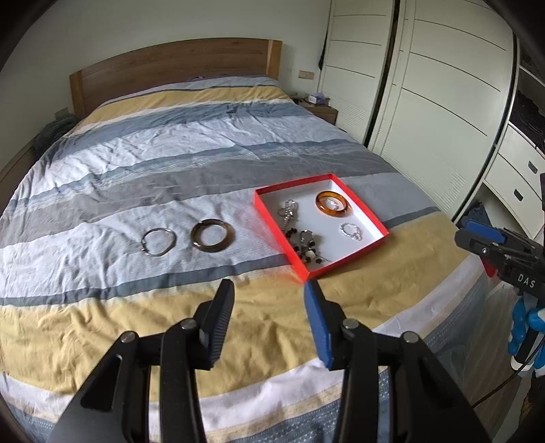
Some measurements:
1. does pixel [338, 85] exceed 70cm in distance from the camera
yep
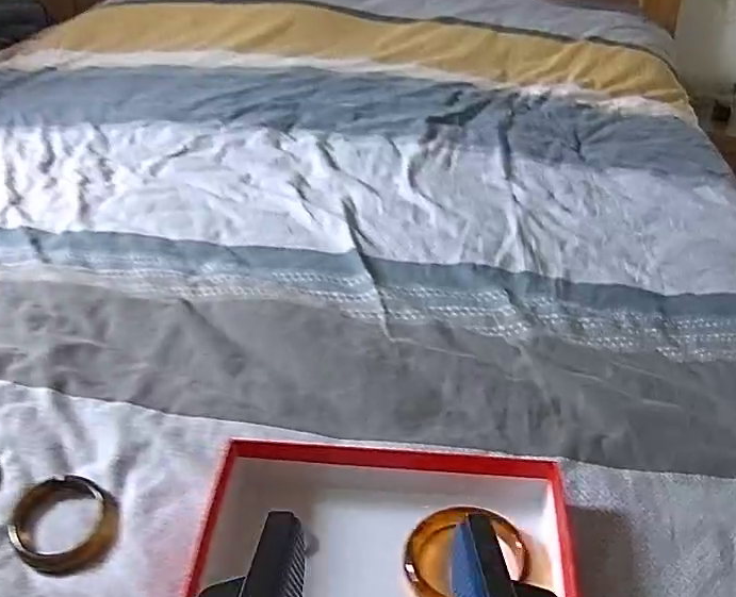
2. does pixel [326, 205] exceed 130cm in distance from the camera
nope
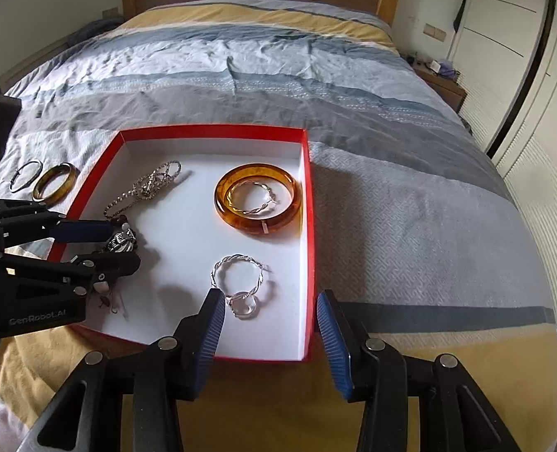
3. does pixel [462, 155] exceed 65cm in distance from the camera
nope
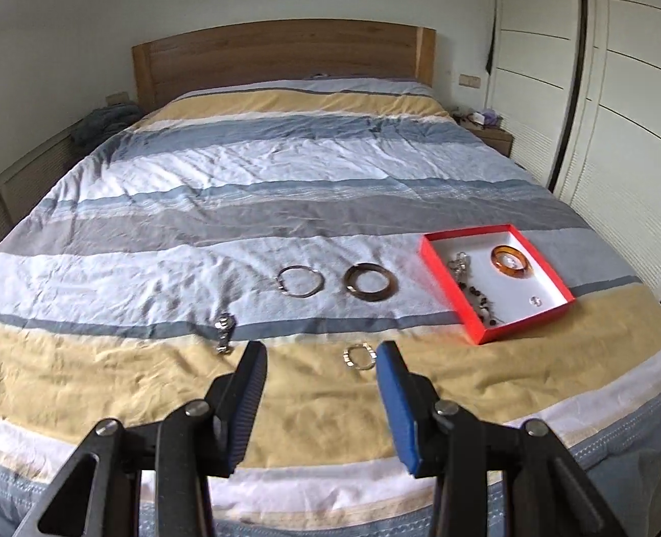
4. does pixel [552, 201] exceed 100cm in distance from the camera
nope
